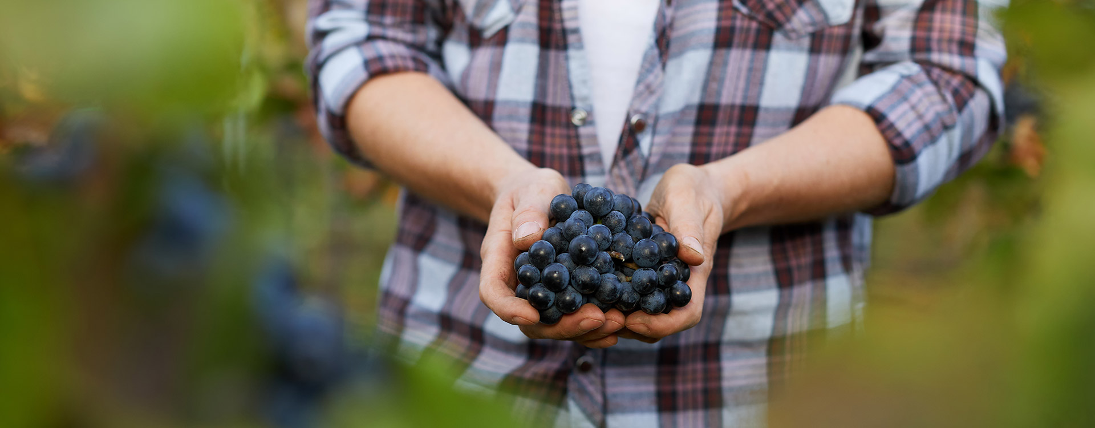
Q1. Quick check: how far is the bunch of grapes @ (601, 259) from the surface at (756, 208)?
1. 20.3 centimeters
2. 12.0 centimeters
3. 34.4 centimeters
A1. 1.

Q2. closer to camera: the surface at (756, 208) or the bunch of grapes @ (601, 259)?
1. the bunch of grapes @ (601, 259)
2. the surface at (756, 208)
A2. 1.

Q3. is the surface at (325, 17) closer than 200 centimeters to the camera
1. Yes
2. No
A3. 1.

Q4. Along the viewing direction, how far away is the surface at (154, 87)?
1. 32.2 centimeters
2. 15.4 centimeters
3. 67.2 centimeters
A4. 1.

